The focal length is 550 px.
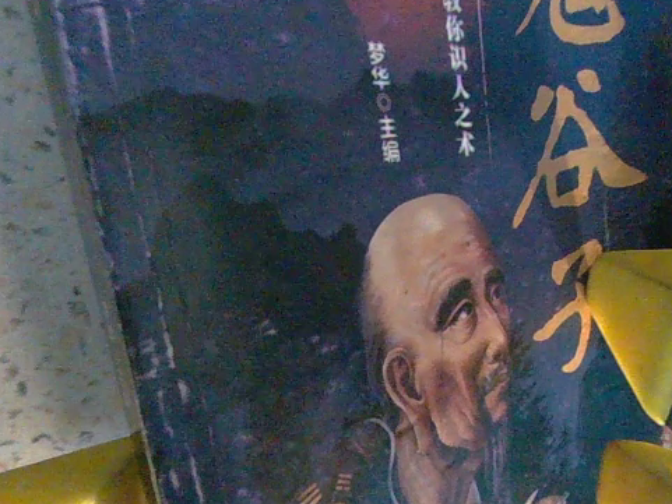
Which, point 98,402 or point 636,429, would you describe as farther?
point 636,429

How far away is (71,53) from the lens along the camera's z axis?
2.92 inches

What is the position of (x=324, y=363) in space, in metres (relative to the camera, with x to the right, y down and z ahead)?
(-0.002, 0.020, 0.096)

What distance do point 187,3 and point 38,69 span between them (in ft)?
0.14

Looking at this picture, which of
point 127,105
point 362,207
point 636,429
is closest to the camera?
point 127,105

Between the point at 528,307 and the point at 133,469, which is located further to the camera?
the point at 528,307

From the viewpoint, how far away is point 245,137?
0.09 metres

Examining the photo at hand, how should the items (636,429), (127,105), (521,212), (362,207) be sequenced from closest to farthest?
(127,105) < (362,207) < (521,212) < (636,429)

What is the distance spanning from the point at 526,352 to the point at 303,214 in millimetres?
68

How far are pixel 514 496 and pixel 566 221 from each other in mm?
69

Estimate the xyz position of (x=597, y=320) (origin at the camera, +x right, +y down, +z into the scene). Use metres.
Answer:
(0.066, 0.017, 0.133)

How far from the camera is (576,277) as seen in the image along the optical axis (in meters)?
0.13

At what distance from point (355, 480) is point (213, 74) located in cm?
7.7

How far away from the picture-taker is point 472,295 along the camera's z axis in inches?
4.54

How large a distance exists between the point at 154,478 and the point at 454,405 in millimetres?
63

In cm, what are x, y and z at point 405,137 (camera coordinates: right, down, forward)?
(1.4, -2.2, 10.4)

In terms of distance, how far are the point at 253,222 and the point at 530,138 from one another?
6.8 centimetres

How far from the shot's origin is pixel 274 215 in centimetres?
8.9

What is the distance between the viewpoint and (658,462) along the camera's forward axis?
0.07 metres

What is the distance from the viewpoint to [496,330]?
12.0 cm

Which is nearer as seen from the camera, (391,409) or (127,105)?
(127,105)

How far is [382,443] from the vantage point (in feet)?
0.35

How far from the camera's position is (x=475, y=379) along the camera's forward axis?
119mm
